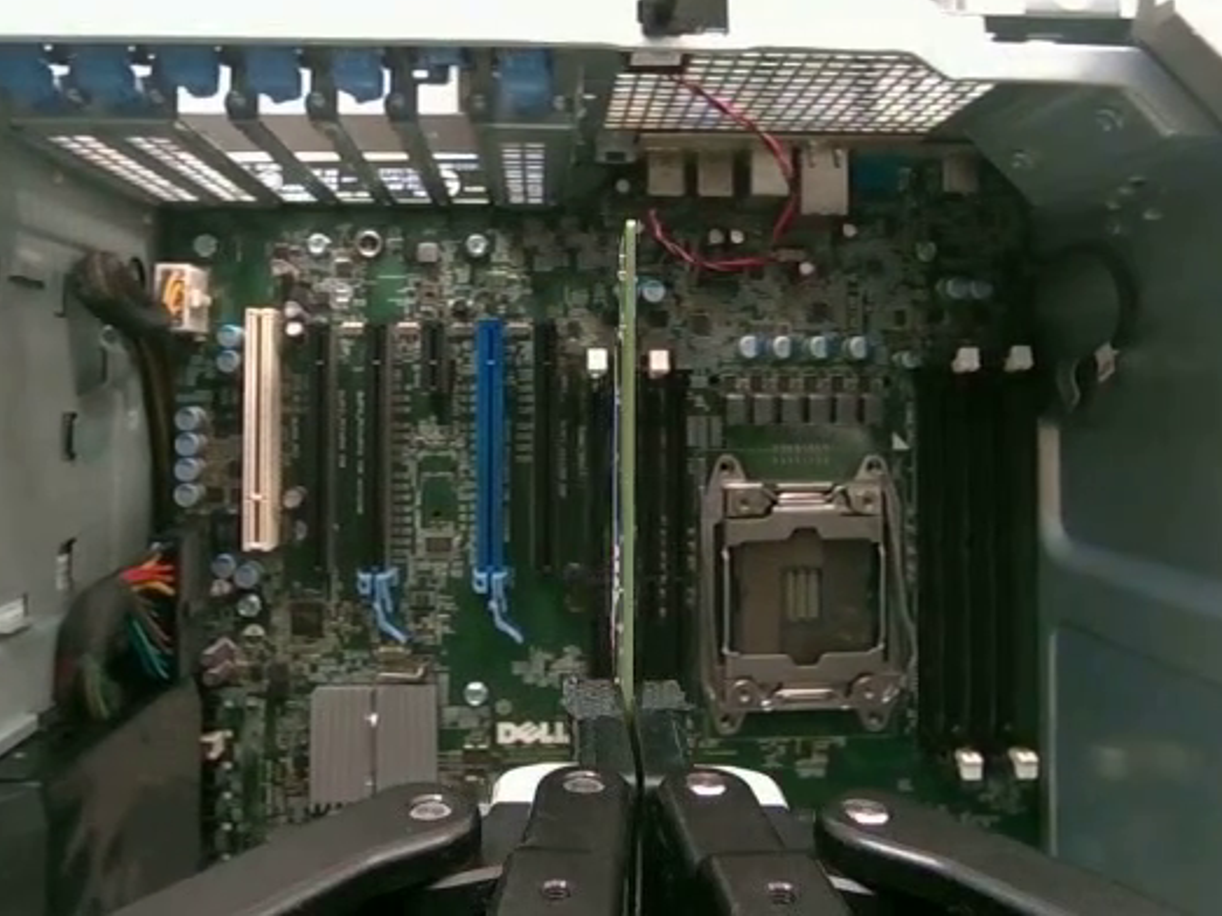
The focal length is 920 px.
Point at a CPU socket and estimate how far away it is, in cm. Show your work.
Position in the image: (807, 625)
Edges: (803, 485), (808, 709)
Apparent size = sqrt((808 - 803)**2 + (709 - 485)**2) = 224 px
Physical size ~ 8.3 cm
Depth = focal length * physical size / apparent size = 920 * 8.3 / 224 = 34.1 cm
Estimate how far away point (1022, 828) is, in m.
0.344
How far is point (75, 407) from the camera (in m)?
0.282
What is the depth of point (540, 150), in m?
0.259
